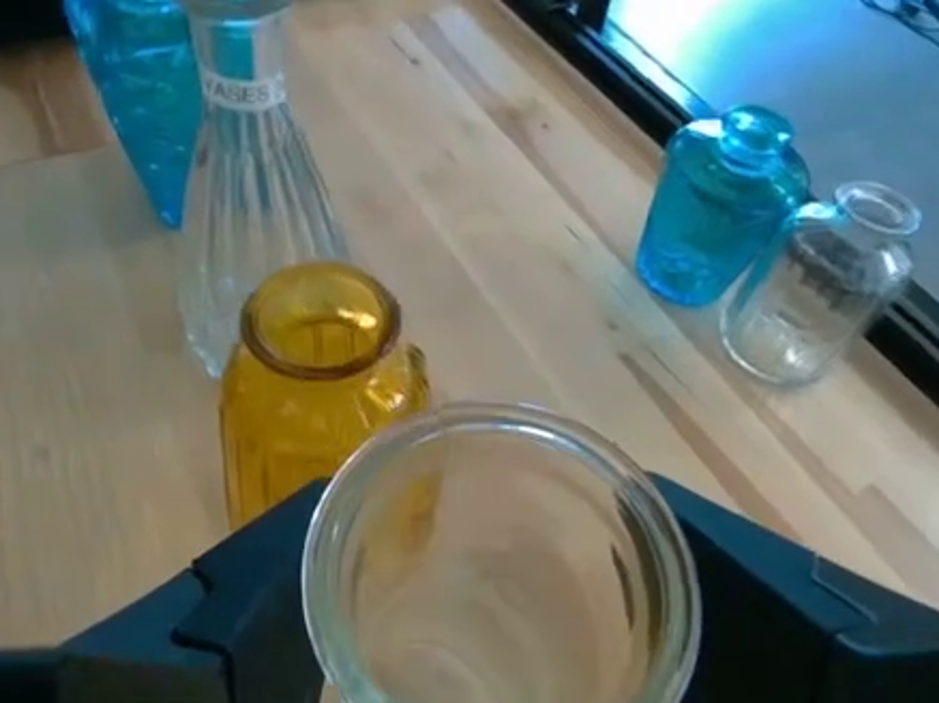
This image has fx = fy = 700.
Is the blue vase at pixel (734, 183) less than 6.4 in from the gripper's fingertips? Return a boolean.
False

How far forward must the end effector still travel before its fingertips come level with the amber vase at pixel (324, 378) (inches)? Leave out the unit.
1.9

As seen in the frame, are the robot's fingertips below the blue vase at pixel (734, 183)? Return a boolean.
True

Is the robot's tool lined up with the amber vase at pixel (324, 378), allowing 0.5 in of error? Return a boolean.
False

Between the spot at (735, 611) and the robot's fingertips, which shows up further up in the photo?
The robot's fingertips

